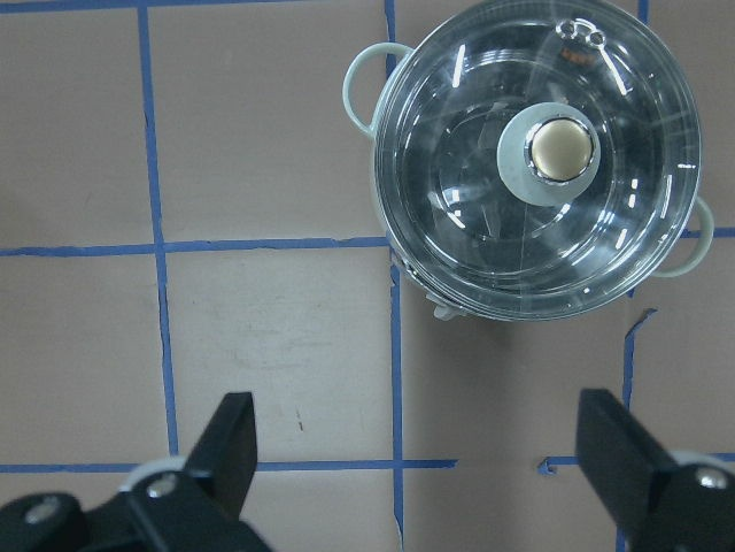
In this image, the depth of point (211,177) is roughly 53.5 centimeters.
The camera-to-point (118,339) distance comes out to 55.8 centimeters.
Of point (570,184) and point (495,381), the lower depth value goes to point (570,184).
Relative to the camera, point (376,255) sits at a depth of 54.2 centimeters.
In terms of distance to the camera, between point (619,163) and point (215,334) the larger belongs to point (215,334).
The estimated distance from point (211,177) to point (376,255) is 18.1 centimeters.
